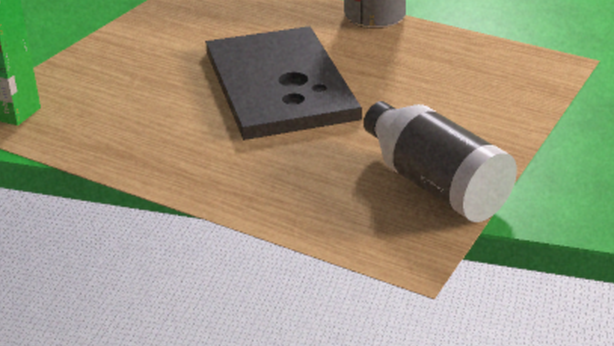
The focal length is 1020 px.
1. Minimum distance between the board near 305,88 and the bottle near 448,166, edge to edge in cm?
4.2 cm
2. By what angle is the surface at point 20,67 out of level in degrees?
90°
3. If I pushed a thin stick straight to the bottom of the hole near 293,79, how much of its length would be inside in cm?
0.7 cm
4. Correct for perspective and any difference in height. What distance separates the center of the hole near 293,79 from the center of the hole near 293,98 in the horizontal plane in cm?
3.6 cm
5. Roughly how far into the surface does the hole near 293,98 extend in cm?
0.6 cm
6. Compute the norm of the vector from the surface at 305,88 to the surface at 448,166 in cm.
21.6 cm
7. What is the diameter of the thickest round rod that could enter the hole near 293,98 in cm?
2.1 cm
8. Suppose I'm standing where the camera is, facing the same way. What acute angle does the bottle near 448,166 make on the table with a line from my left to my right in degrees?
52°
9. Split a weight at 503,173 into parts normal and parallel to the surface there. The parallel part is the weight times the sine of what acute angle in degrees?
90°
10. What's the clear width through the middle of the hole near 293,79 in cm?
2.8 cm
